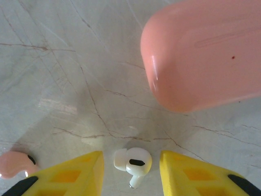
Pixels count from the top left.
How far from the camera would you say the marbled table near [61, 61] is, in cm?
7.7 cm
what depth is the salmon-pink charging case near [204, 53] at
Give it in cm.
5.6 cm
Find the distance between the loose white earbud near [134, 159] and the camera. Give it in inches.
3.8 in
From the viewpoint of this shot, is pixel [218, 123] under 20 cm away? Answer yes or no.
Yes
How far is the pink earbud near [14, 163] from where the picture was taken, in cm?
9.3 cm
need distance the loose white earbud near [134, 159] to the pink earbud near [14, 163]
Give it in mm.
70 mm
